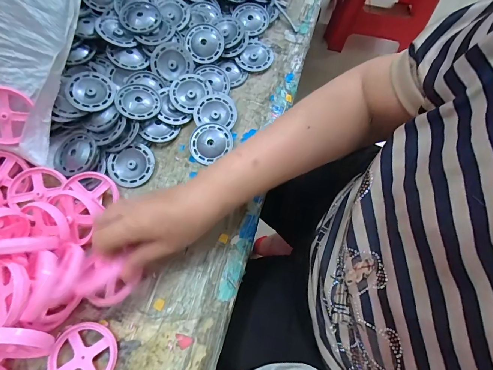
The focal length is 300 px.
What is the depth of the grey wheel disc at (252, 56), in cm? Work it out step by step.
Opposite edges: (266, 45), (245, 70)
Actual size ≈ 5.0 cm
Size in the image = √((266 − 245)² + (70 − 45)²) = 33 px
Depth = focal length × actual size ÷ size in the image = 300 × 5.0 ÷ 33 = 45.5 cm
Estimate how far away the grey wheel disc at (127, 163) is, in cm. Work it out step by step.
Opposite edges: (106, 165), (155, 165)
Actual size ≈ 6.2 cm
Size in the image = 155 − 106 = 49 px
Depth = focal length × actual size ÷ size in the image = 300 × 6.2 ÷ 49 = 38.0 cm
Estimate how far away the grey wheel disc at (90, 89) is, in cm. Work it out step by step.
Opposite edges: (64, 91), (116, 91)
Actual size ≈ 6.7 cm
Size in the image = 116 − 64 = 52 px
Depth = focal length × actual size ÷ size in the image = 300 × 6.7 ÷ 52 = 38.7 cm
